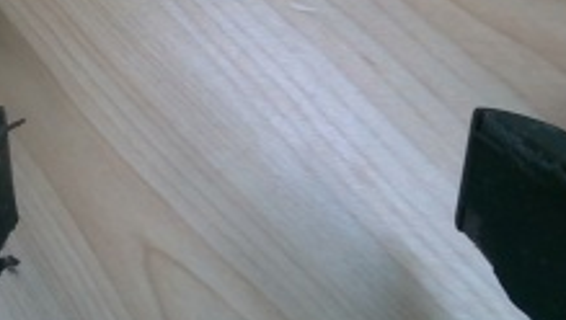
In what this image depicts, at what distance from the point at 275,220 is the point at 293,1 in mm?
68

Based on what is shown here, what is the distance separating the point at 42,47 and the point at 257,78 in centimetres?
7.2

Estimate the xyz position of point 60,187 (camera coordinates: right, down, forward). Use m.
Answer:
(-0.064, 0.008, 0.155)

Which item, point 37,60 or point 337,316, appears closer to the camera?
point 337,316

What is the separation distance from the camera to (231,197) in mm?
152

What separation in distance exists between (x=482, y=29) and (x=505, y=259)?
0.09 metres

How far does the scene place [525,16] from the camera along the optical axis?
166 mm

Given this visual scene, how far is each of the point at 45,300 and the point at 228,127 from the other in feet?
0.22

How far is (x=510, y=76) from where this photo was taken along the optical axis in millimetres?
160

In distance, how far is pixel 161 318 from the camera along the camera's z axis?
0.465ft

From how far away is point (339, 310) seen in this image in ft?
0.46

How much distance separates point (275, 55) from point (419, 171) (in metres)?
0.05

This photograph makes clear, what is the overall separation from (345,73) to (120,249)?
0.08 metres

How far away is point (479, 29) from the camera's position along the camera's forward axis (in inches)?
6.50

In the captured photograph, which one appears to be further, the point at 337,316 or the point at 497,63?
the point at 497,63

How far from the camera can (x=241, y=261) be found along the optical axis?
146 millimetres

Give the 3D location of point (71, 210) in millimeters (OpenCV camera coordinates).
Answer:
(-59, 14, 152)

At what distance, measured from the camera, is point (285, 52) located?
6.52 inches

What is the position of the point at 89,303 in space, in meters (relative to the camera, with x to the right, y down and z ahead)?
(-0.050, 0.037, 0.143)

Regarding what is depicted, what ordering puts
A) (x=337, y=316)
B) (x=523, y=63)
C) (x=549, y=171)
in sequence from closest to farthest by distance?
1. (x=549, y=171)
2. (x=337, y=316)
3. (x=523, y=63)

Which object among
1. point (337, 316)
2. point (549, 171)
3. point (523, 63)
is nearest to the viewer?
point (549, 171)

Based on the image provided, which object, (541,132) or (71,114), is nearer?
(541,132)

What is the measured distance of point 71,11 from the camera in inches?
6.90
